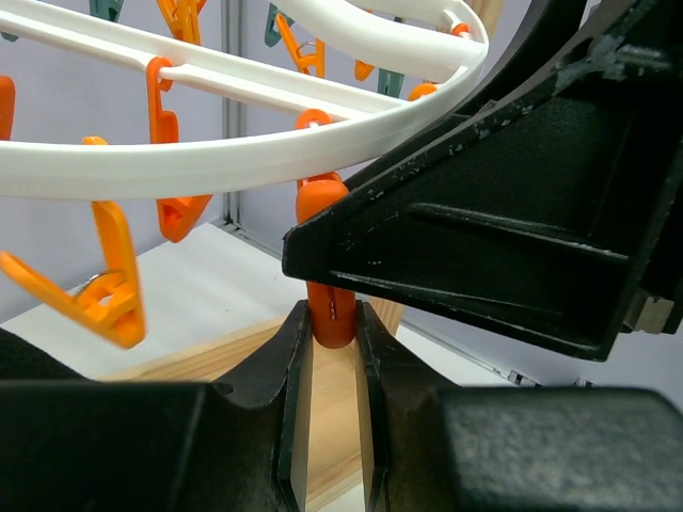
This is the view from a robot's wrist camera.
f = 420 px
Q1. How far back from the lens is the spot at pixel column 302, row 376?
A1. Its depth is about 9.9 centimetres.

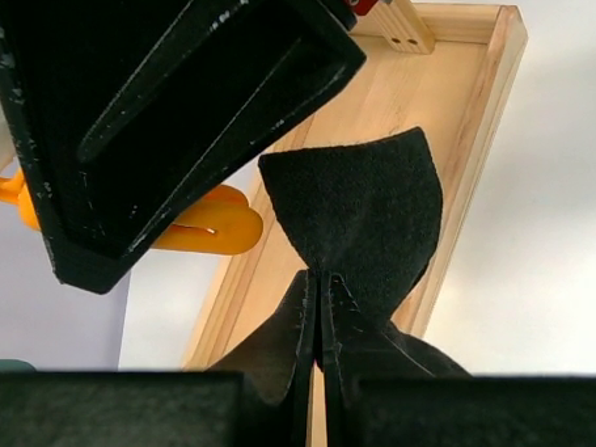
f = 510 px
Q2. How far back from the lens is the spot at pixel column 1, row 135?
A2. Its depth is about 11.5 centimetres.

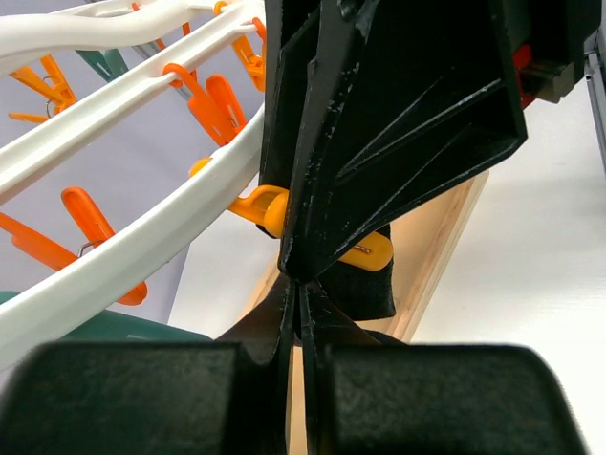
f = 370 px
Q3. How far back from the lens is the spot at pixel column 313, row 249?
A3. Its depth is about 11.3 centimetres.

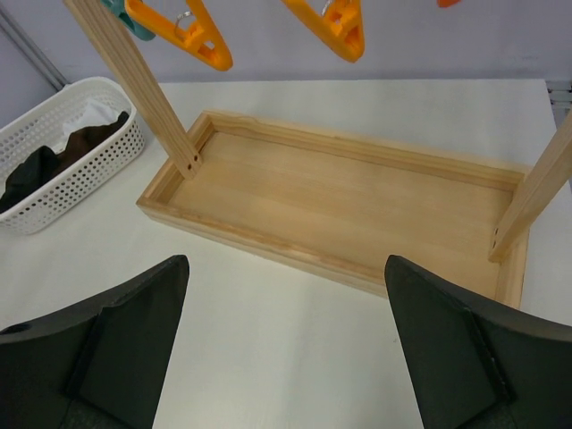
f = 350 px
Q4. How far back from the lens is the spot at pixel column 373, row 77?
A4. Its depth is about 71.8 centimetres.

